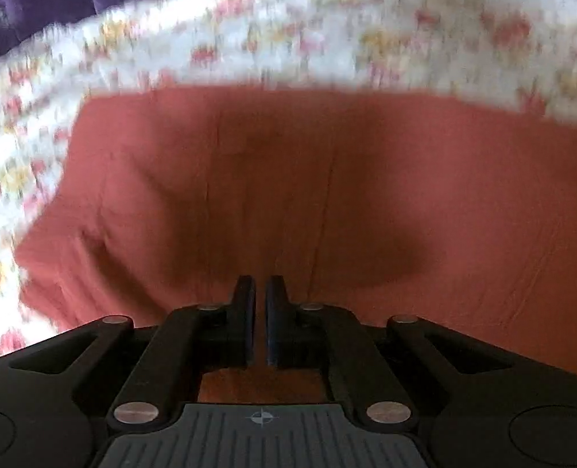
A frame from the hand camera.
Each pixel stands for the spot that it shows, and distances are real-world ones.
A straight line from the point at (105, 4) to the point at (45, 191) would be 0.283 meters long.
In this image, the depth of the point at (126, 30) is roughly 0.346 meters.
Of the point at (45, 191) and the point at (105, 4), nearest the camera position is the point at (45, 191).
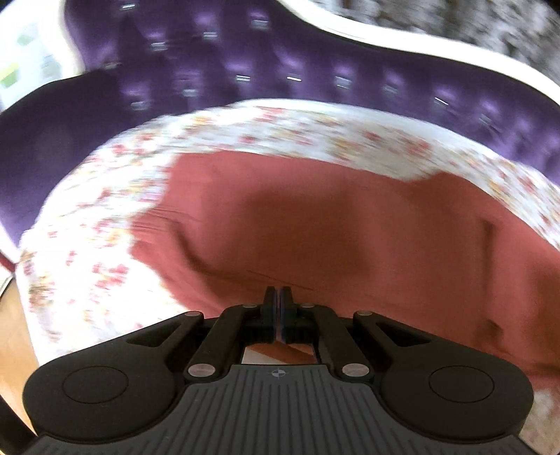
A straight line from the point at (225, 348) to the point at (303, 85) would be 0.477 meters long.
In this image, the depth of the point at (225, 348) is roughly 0.069 meters.
Of the point at (483, 248) and the point at (184, 69), nearest the camera position is the point at (483, 248).
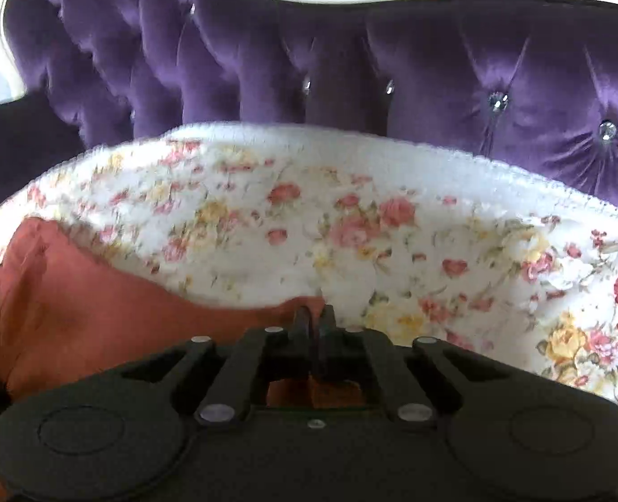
A straight line from the point at (334, 76) to the point at (219, 121) would be 0.163 meters long.
In this image, the depth of the point at (219, 121) is roughly 0.380 meters.
Of the point at (581, 279) and the point at (334, 76), nearest the camera position is the point at (581, 279).
